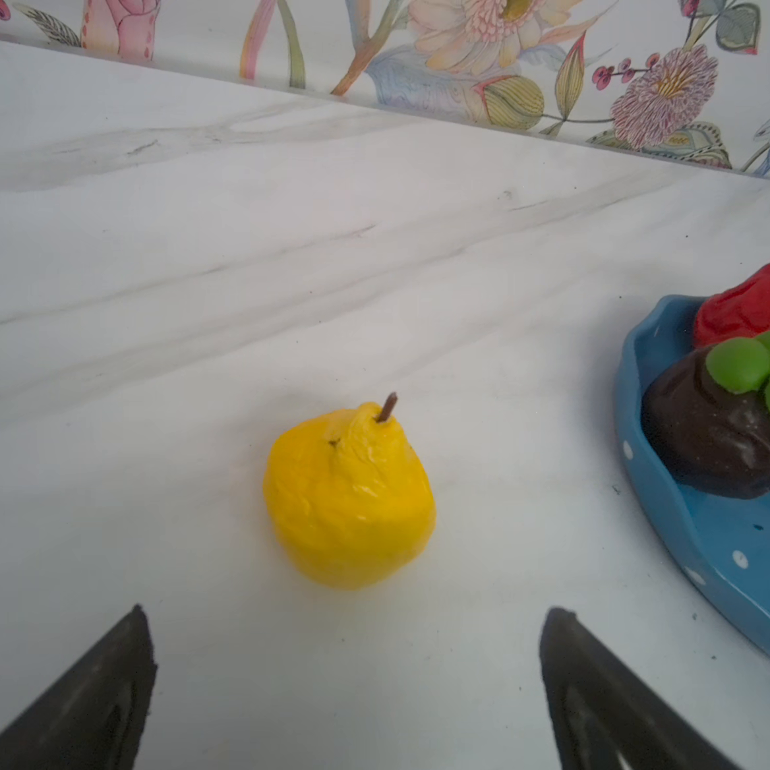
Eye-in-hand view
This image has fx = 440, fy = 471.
(1) How wide is the yellow toy lemon at (349, 498) where the fingers would close on it (inches)?
Solution: approx. 1.8 inches
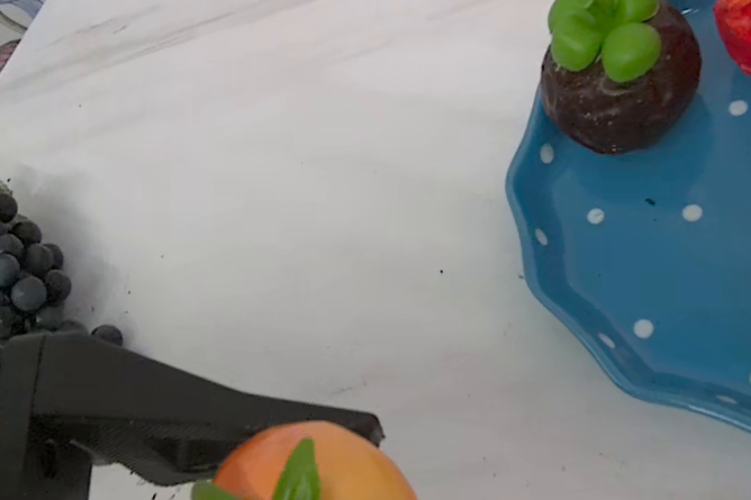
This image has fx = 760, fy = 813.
(2) How wide is the green-topped dark fruit at (623, 60) where the fingers would close on it (inches)?
Solution: approx. 2.5 inches
